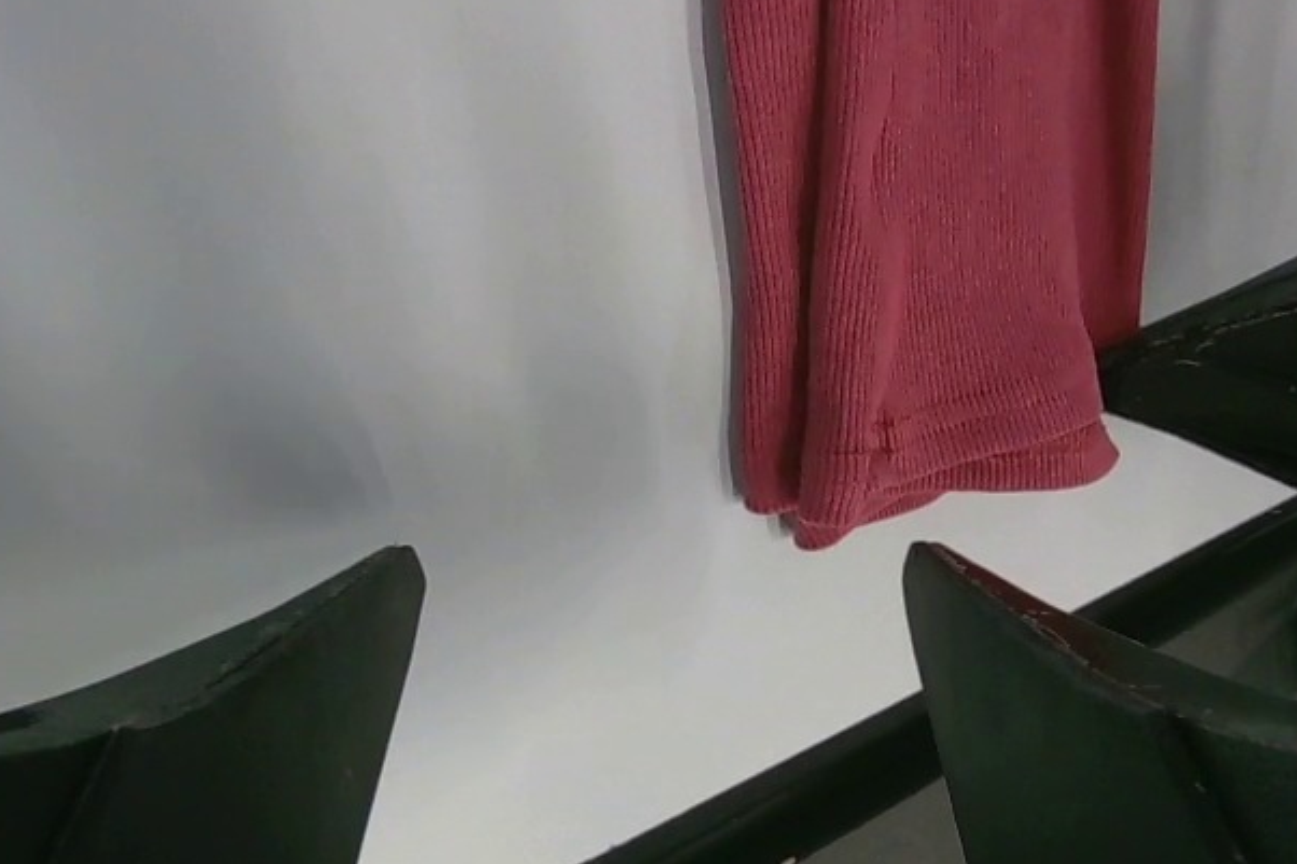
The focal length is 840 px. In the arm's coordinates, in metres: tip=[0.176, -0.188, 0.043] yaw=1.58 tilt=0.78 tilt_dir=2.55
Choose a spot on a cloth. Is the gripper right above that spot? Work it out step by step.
Cloth: at (942, 223)
Spot straight below the gripper: (567, 504)
Gap right in the image ≈ 0.094 m
Gap up in the image ≈ 0.059 m
Image right, in the arm's axes = (cos(yaw), sin(yaw)) = (cos(1.58), sin(1.58)) = (-0.009, 1.000)
Image up, in the arm's axes = (-sin(yaw), cos(yaw)) = (-1.000, -0.009)
Move = gap right · image right + gap up · image up = 0.094 · (-0.009, 1.000) + 0.059 · (-1.000, -0.009) = (-0.060, 0.093) m
New position = tip + move = (0.176, -0.188) + (-0.060, 0.093) = (0.116, -0.095) m
Length of the move = √((-0.060)² + 0.093²) = 0.111 m
Lined up (within 0.02 m)? 0.111 ≥ 0.02, so no
